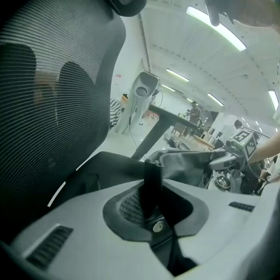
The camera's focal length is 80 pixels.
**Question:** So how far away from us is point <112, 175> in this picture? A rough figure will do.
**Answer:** 0.31 m

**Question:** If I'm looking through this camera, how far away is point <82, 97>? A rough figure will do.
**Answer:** 0.18 m

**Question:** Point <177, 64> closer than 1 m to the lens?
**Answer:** no

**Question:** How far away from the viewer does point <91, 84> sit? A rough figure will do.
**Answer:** 0.19 m

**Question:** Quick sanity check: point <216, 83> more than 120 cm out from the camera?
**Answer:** yes

